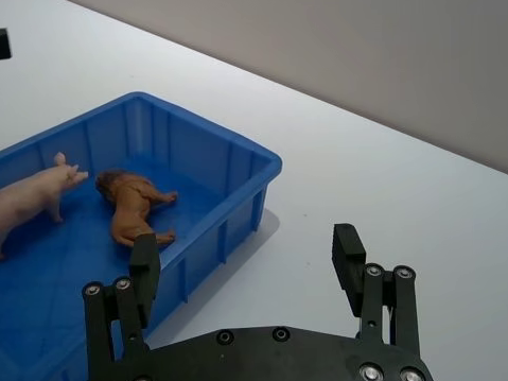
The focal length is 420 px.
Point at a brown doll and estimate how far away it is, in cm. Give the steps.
Location: (134, 202)
Edge pixels: (112, 237), (143, 176)
Span in pixels = sqrt((143 - 112)^2 + (237 - 176)^2) = 68 px
True span ≈ 5.9 cm
Depth = focal length * true span / span in pixels = 420 * 5.9 / 68 = 36.4 cm
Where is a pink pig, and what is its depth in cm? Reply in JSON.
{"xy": [18, 197], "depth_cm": 31.9}
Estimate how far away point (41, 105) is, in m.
0.534
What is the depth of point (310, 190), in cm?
43.5
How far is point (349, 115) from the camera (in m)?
0.565
